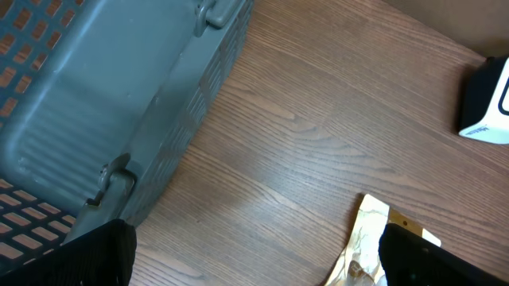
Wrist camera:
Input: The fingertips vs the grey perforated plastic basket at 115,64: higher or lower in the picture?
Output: lower
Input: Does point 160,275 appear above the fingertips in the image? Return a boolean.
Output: false
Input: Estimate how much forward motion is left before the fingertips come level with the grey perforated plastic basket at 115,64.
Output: 13.2 in
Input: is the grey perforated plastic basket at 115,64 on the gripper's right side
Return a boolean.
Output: false
